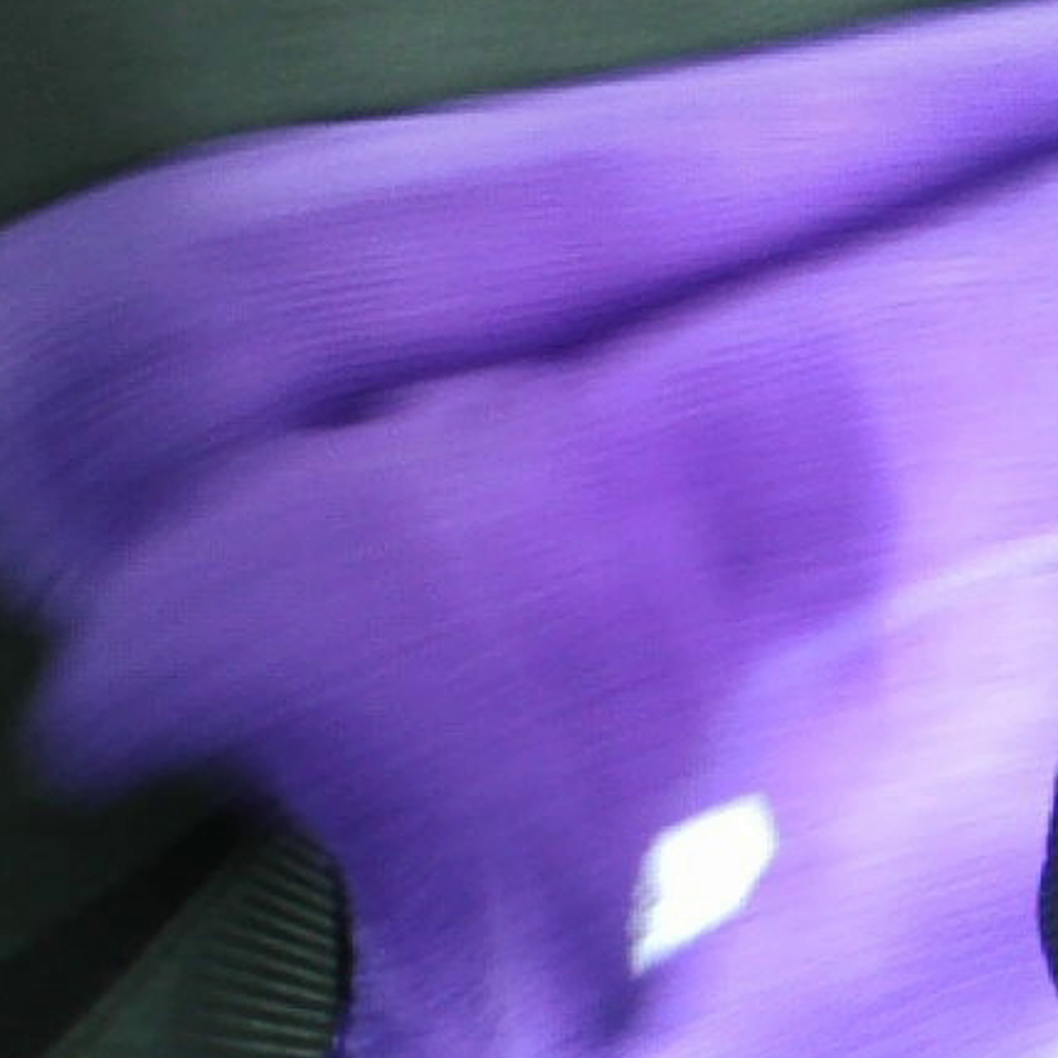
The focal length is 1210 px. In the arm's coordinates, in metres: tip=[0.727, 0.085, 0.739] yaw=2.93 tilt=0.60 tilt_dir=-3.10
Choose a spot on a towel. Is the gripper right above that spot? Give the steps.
Towel: pixel (898, 358)
Going straight down, the gripper lands at: (633, 801)
Gap right in the image: about 0.033 m
Gap up in the image: about 0.046 m
Image right, in the arm's axes = (cos(yaw), sin(yaw)) = (cos(2.93), sin(2.93)) = (-0.978, 0.210)
Image up, in the arm's axes = (-sin(yaw), cos(yaw)) = (-0.210, -0.978)
Move = gap right * image right + gap up * image up = 0.033 * (-0.978, 0.210) + 0.046 * (-0.210, -0.978) = (-0.042, -0.038) m
Target = tip + move = (0.727, 0.085) + (-0.042, -0.038) = (0.685, 0.047) m
Length of the move = sqrt((-0.042)^2 + (-0.038)^2) = 0.057 m
Lined up (within 0.02 m)? 0.057 >= 0.02, so no
